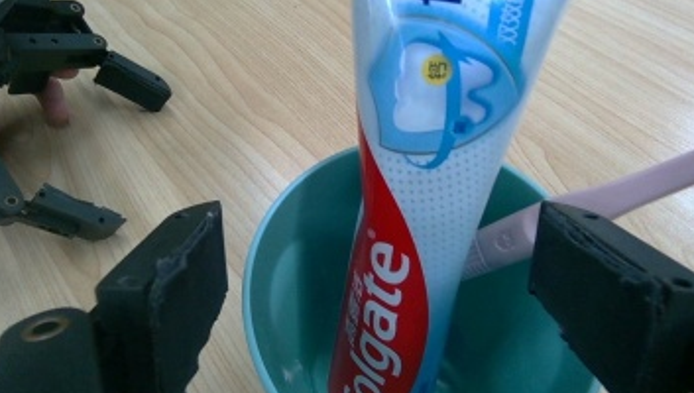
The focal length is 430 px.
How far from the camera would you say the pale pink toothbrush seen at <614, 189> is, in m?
The pale pink toothbrush seen at <614, 189> sits about 0.090 metres away.

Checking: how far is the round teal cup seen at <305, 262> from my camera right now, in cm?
It's roughly 14.1 centimetres from the lens.

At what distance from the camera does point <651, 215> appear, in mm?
Estimated at 227 millimetres.

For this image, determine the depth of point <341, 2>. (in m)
The depth is 0.332 metres.

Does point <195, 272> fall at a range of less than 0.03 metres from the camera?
No.

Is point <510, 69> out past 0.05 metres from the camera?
Yes.

